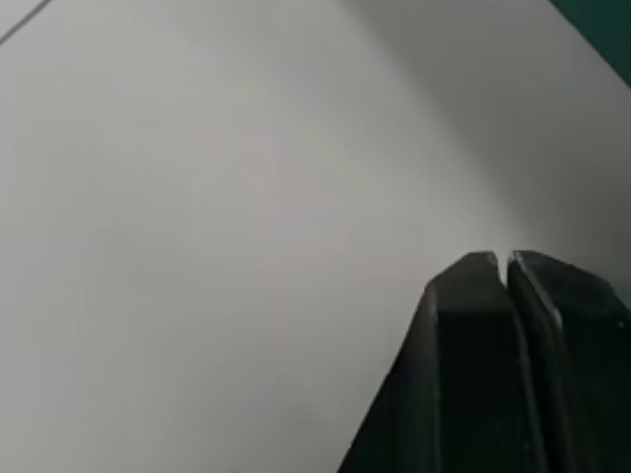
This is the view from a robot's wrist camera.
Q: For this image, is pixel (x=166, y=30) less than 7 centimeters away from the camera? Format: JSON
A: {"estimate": false}
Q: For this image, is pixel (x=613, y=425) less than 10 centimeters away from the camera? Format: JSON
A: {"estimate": true}
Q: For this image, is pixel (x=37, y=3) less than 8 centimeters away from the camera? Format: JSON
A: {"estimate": false}
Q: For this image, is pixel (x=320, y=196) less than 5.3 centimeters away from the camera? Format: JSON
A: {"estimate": false}
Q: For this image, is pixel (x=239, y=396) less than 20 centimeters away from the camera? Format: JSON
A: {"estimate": true}
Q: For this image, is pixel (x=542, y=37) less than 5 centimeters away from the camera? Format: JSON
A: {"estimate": false}
